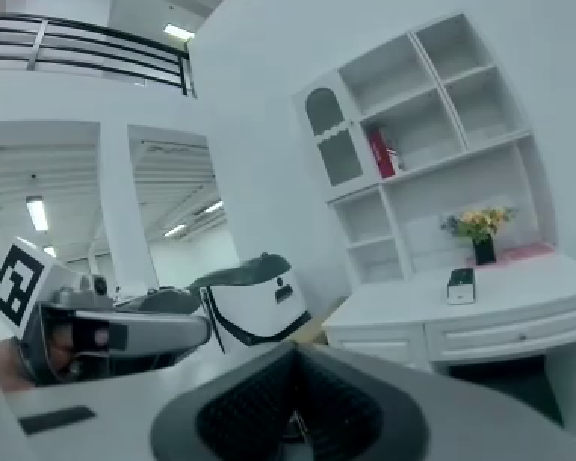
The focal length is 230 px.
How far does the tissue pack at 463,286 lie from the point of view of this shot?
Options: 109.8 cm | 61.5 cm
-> 61.5 cm
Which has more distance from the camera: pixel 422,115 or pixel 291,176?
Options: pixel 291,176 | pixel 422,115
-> pixel 291,176
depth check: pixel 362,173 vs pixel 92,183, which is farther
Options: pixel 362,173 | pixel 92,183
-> pixel 92,183
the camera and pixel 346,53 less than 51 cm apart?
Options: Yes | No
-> No
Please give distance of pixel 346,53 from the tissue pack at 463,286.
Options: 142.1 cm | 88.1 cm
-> 142.1 cm
